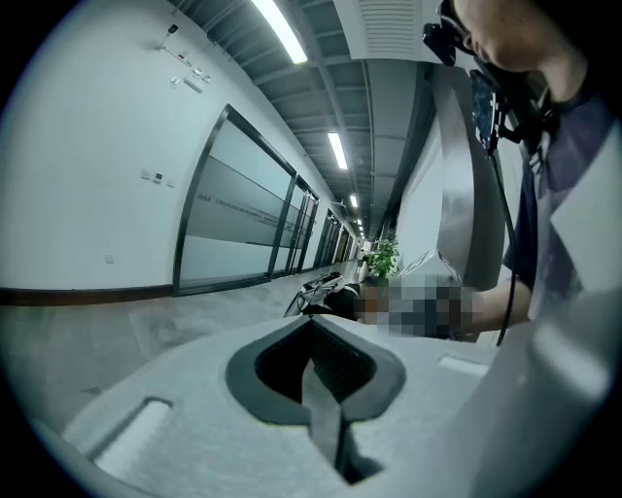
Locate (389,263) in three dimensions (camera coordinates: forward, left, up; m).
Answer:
(2.500, -1.430, -0.323)

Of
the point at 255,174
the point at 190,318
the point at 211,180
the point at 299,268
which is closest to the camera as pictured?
the point at 190,318

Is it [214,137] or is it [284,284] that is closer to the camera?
[214,137]

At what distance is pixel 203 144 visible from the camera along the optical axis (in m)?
1.309

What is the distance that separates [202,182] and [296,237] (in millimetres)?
2673

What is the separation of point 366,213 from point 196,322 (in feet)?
17.144

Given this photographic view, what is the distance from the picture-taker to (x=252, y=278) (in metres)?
2.785

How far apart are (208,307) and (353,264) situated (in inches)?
149.95

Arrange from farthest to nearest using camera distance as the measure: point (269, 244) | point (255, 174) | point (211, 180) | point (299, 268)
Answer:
point (299, 268) → point (269, 244) → point (255, 174) → point (211, 180)

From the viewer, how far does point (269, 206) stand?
9.141 feet

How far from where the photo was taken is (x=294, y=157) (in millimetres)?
2990

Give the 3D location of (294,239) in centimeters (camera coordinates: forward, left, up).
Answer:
(389.4, 44.0, 15.7)

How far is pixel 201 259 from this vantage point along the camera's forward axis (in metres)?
1.756

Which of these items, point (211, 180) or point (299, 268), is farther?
point (299, 268)

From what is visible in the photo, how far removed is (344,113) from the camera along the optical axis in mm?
1888

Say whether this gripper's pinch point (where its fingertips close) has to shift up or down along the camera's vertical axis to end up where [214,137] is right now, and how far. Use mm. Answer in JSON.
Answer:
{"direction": "up", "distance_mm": 1409}

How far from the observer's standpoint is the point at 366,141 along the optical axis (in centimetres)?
238.4

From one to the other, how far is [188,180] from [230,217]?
0.834 m

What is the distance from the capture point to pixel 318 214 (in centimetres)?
463.2

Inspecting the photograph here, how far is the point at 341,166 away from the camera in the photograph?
316.9cm

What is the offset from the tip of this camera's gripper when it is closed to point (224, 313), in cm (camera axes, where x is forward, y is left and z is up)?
(141.7, 106.3, -77.1)

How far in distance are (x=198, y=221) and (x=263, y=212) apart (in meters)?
1.247

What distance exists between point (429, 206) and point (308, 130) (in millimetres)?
2614

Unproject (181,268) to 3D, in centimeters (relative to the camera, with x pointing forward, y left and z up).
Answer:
(149.2, 165.2, -29.7)

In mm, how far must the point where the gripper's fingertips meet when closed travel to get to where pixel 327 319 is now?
13

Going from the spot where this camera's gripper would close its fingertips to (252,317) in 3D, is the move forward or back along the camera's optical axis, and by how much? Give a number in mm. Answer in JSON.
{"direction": "forward", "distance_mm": 1550}
